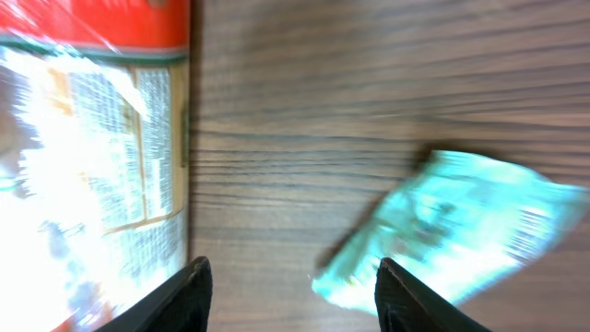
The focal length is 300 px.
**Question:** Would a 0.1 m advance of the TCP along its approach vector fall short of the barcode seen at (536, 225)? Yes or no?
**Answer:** no

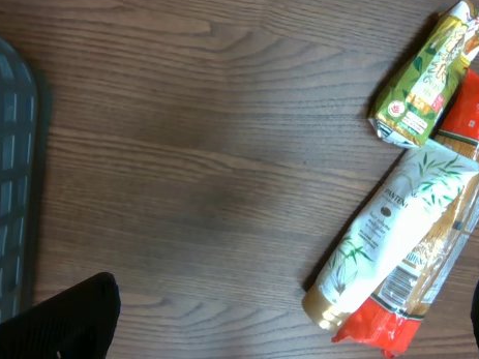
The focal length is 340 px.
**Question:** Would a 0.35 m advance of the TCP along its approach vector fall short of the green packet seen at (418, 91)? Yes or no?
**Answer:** no

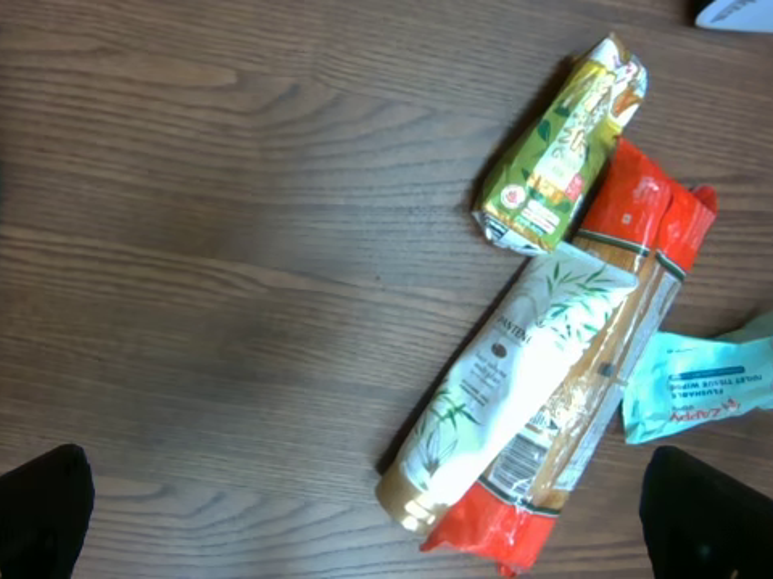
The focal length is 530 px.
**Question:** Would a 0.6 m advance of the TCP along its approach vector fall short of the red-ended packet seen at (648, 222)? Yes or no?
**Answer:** no

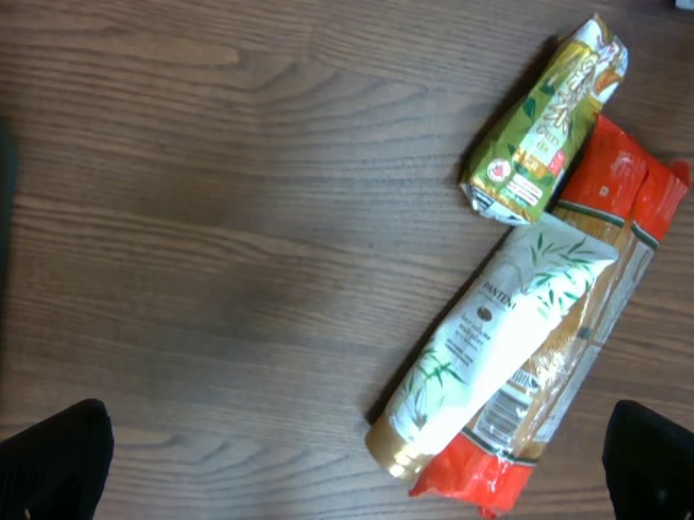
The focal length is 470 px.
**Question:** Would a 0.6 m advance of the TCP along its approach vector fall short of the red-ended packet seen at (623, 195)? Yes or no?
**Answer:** no

